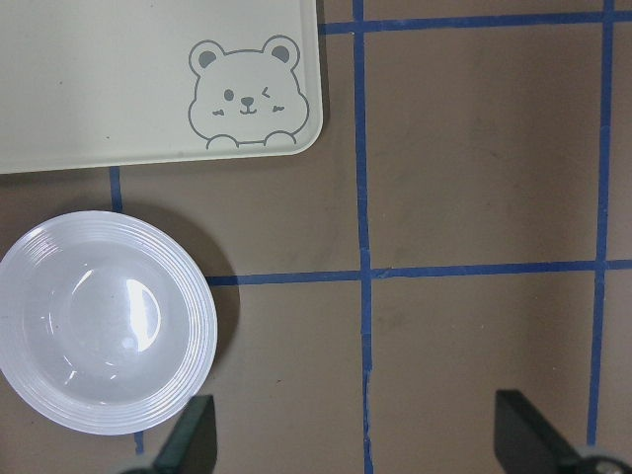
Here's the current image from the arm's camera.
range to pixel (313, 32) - 43.2 cm
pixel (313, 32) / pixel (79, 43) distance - 22.2 cm
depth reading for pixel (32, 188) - 45.7 cm
